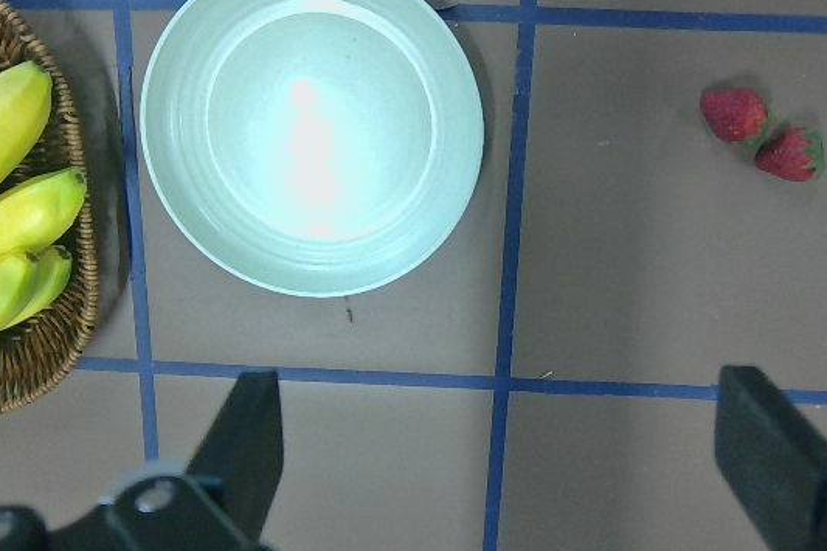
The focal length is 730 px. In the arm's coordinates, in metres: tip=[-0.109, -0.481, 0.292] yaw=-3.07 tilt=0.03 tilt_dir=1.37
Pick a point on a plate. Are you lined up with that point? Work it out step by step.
Plate: pixel (314, 123)
Going straight down, the gripper lands at: (479, 163)
Gap right in the picture ≈ -0.099 m
Gap up in the picture ≈ 0.023 m
Picture right, in the arm's axes = (cos(yaw), sin(yaw)) = (cos(-3.07), sin(-3.07)) = (-0.997, -0.072)
Picture up, in the arm's axes = (-sin(yaw), cos(yaw)) = (0.072, -0.997)
Move = gap right × picture right + gap up × picture up = -0.099 × (-0.997, -0.072) + 0.023 × (0.072, -0.997) = (0.100, -0.016) m
Goal = tip + move = (-0.109, -0.481) + (0.100, -0.016) = (-0.009, -0.497) m
Length of the move = √(0.100² + (-0.016)²) = 0.101 m
Lined up (within 0.02 m)? 0.101 ≥ 0.02, so no
